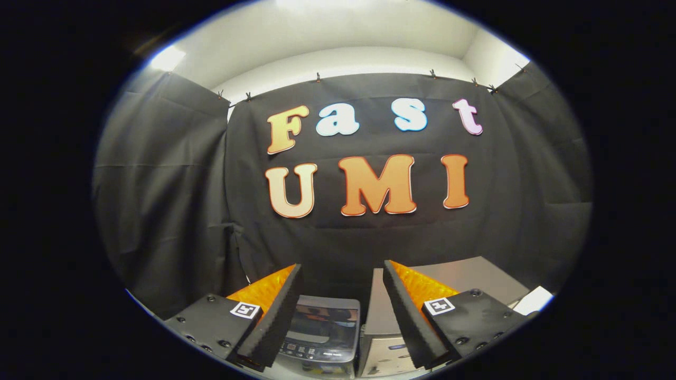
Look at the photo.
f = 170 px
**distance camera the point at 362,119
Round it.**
Along the camera's viewing axis, the point at 362,119 is 0.89 metres out.

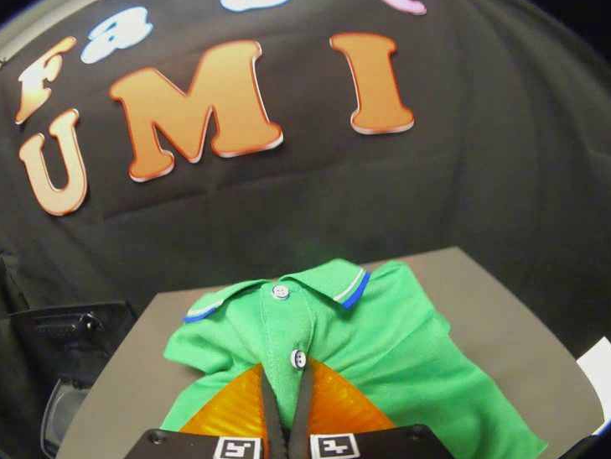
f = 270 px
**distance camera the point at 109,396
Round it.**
Along the camera's viewing axis, the point at 109,396 is 0.15 metres out.

